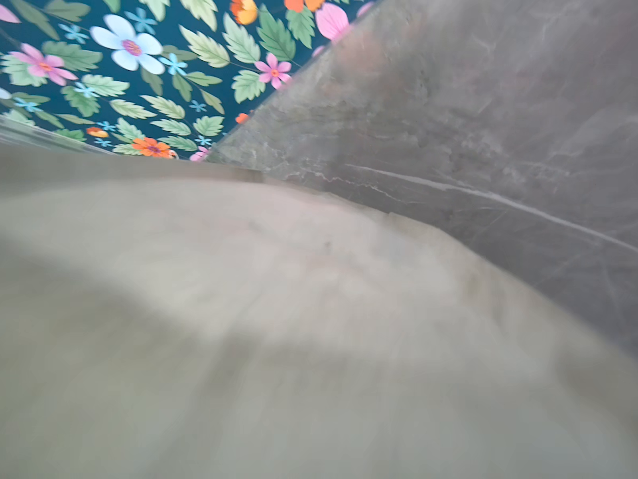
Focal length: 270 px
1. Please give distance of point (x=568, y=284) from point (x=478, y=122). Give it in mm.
approx. 128 mm
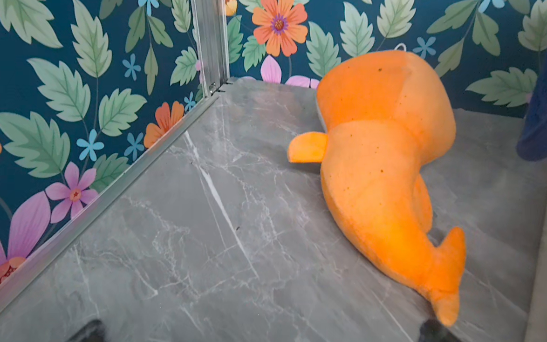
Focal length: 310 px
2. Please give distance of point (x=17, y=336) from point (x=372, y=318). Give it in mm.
approx. 224 mm
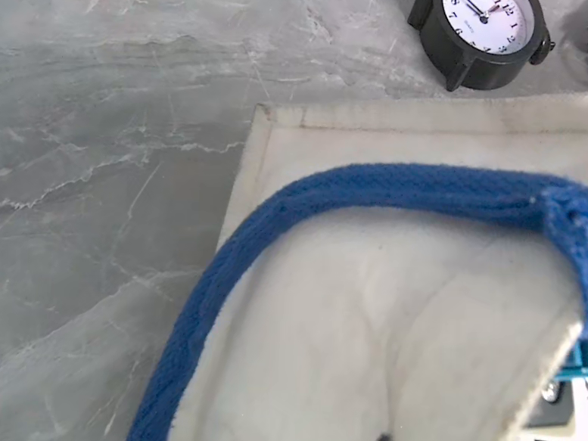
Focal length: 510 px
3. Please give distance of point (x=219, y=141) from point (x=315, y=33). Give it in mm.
approx. 120 mm
